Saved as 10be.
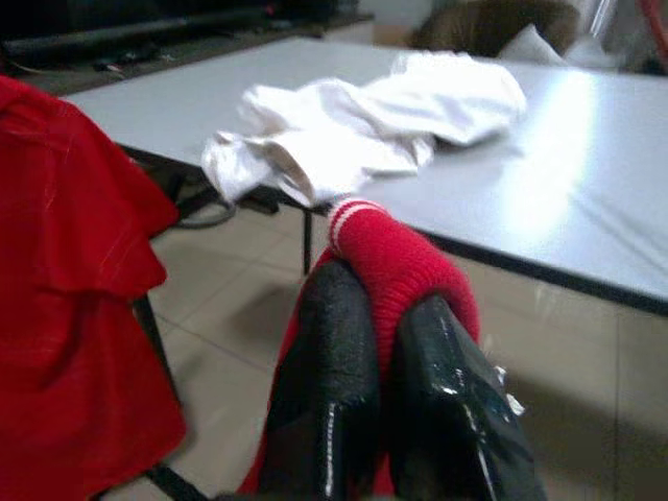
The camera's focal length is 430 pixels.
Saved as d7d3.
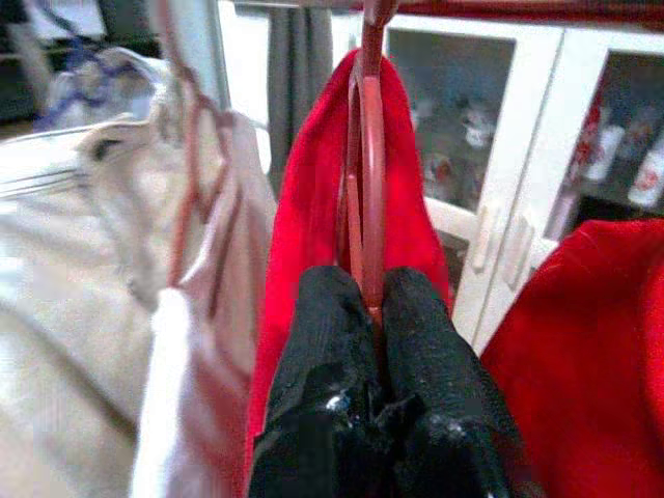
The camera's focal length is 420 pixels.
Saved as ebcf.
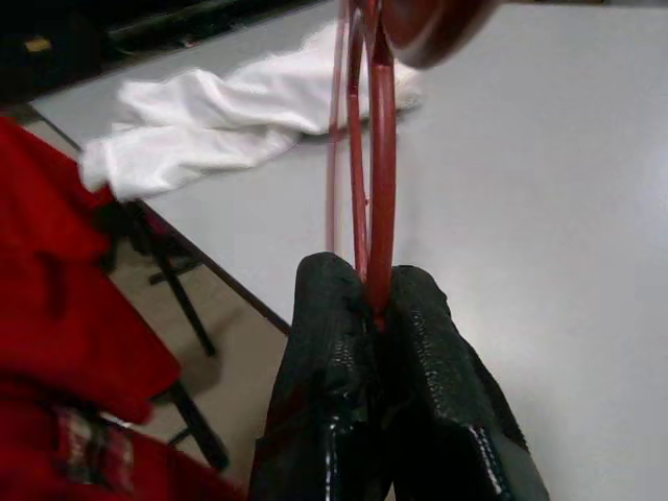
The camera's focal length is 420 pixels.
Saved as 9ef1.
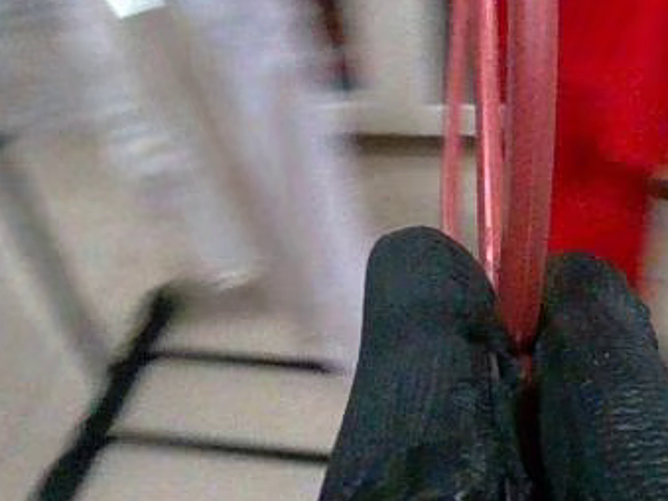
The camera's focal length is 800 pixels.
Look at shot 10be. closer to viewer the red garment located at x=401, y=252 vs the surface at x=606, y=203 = the red garment located at x=401, y=252
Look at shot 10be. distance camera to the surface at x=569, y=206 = 13.3 in
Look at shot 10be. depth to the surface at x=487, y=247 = 11.5 in
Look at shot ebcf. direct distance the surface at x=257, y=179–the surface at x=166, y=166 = 3.2 in
